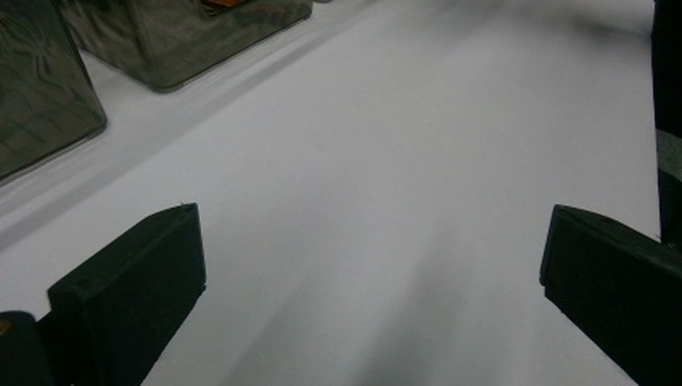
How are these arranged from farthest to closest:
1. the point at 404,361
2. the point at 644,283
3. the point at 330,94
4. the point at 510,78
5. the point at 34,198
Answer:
the point at 510,78
the point at 330,94
the point at 34,198
the point at 404,361
the point at 644,283

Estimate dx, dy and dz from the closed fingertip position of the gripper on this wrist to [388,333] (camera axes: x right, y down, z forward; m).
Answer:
(0.008, 0.045, 0.017)

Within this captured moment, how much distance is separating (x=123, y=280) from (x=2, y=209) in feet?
0.440

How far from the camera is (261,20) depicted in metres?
0.233

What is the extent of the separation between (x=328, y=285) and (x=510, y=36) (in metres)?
0.289

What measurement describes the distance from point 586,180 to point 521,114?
0.196 feet

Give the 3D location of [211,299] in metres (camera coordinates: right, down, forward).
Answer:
(-0.048, 0.040, 0.130)

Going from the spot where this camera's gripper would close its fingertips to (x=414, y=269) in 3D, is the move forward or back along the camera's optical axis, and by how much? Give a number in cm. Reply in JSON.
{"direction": "forward", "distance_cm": 3.5}

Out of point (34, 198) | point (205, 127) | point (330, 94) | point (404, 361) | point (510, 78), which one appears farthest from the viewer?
point (510, 78)

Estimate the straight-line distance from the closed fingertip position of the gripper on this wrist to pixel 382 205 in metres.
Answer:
0.057

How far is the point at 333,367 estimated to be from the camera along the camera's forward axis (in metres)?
0.121

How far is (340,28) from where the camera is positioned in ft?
0.914

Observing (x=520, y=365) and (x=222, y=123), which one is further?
(x=222, y=123)

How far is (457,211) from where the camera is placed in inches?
6.80

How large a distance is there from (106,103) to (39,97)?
1.82 inches

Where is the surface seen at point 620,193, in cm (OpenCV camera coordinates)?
(15.7, 0.0, 19.5)

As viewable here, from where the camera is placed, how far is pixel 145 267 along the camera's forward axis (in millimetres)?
63

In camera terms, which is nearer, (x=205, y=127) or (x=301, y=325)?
(x=301, y=325)

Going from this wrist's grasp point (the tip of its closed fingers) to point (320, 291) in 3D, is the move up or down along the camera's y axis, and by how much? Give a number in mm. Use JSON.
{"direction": "down", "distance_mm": 31}

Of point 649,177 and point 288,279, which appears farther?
point 649,177

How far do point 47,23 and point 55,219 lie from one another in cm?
7.8

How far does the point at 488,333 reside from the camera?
13.5 centimetres

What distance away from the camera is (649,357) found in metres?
0.063

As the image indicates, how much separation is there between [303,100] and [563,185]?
15.8 centimetres

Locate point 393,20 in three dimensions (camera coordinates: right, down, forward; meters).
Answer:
(0.045, -0.149, 0.300)

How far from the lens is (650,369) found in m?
0.063

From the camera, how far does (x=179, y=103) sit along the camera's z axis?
0.198 m
